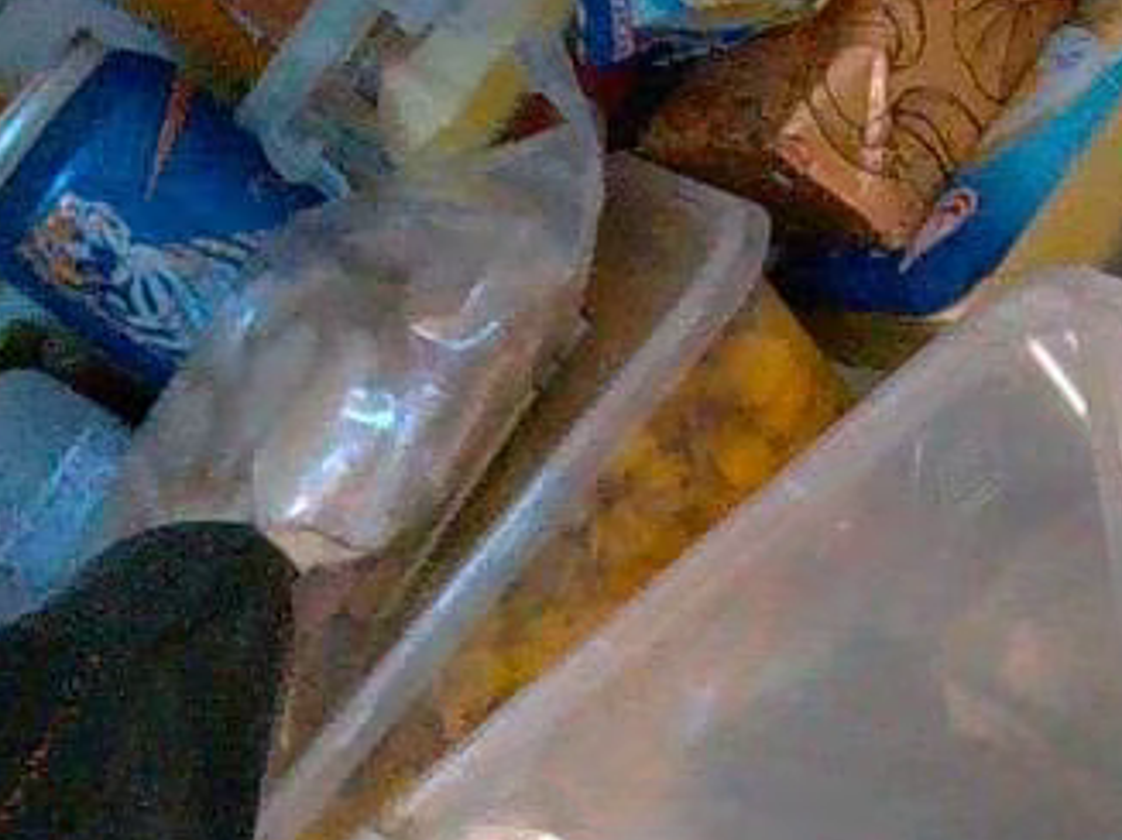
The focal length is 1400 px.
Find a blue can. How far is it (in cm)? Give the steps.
Location: (121, 204)
Edge pixels: (37, 300), (210, 101)
Apparent size = √((210 − 37)² + (300 − 101)²) = 264 px
True size ≈ 6.8 cm
Distance = focal length × true size / apparent size = 1400 × 6.8 / 264 = 36.1 cm
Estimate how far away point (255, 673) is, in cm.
9.1
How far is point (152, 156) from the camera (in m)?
0.34
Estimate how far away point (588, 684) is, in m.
0.19
